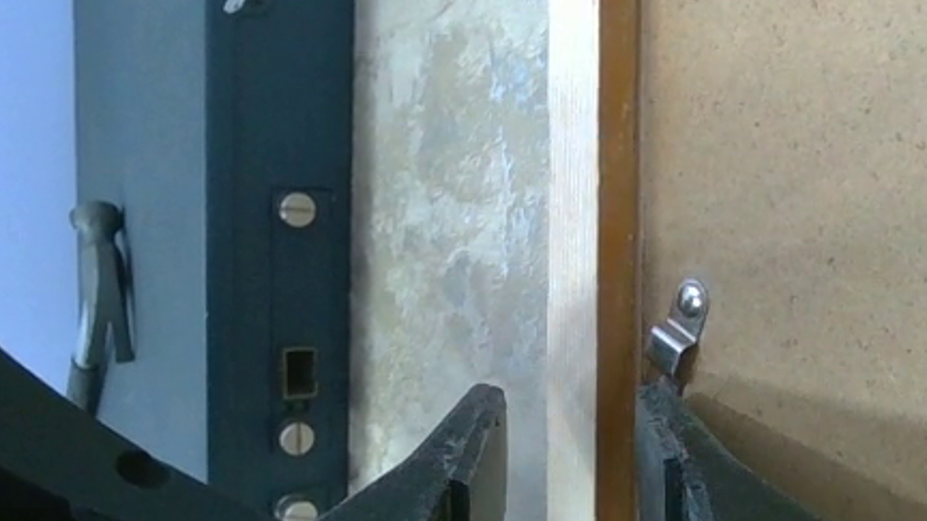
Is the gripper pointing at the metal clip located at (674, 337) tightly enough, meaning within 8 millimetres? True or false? False.
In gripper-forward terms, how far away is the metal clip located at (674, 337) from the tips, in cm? 0.6
